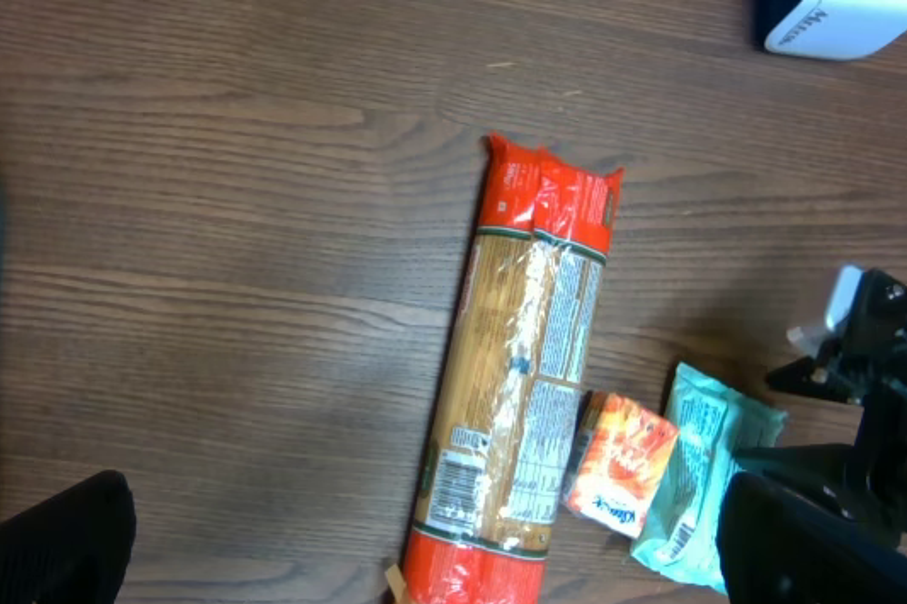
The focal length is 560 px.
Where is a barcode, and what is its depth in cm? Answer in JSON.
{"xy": [455, 495], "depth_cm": 31.6}
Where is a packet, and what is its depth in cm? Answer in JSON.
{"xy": [727, 422], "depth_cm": 35.0}
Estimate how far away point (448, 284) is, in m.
0.357
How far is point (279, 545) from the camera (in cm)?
33.2
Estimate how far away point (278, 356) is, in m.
0.340
